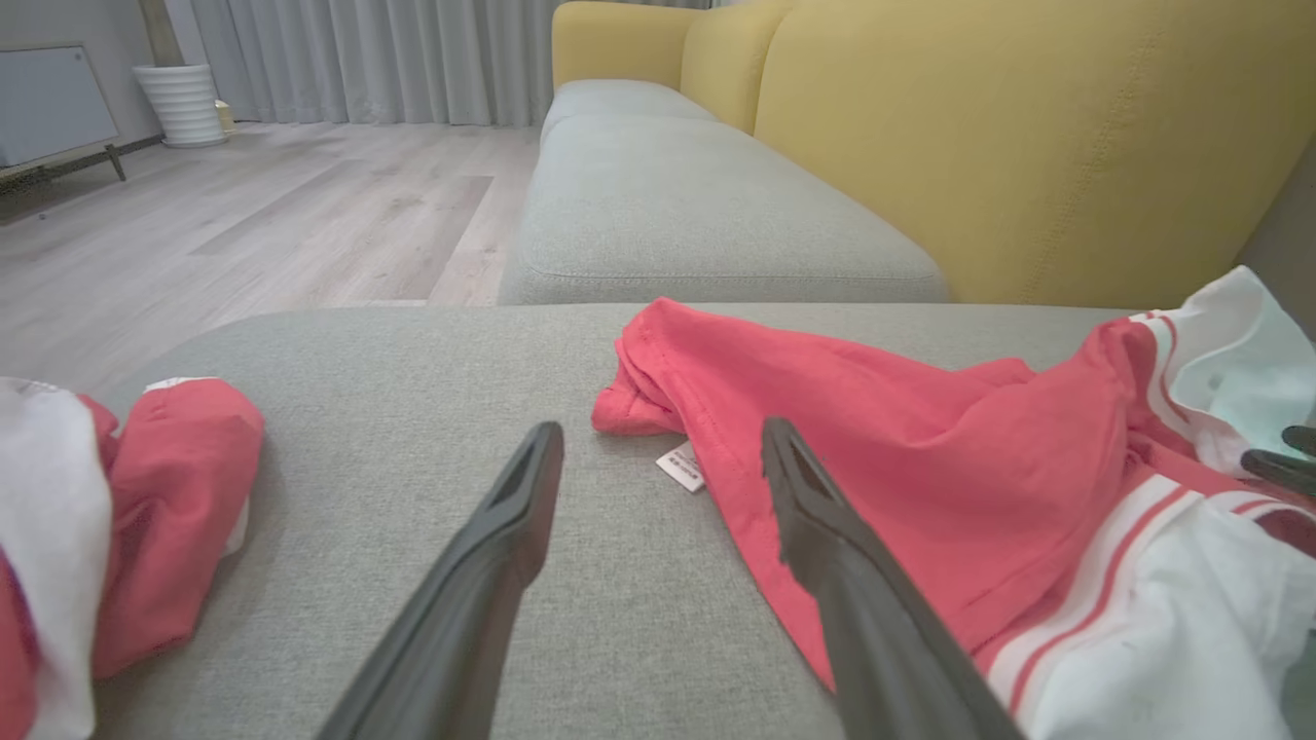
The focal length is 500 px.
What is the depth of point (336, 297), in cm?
120.0
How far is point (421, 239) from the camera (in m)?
1.539
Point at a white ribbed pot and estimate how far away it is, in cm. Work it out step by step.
Location: (186, 102)
Edges: (153, 111), (215, 97)
Size in pixels = sqrt((215 - 153)**2 + (111 - 97)**2) = 64 px
Physical size ~ 29.7 cm
Distance from the camera = focal length * physical size / size in pixels = 500 * 29.7 / 64 = 232.0 cm
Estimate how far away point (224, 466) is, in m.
0.182
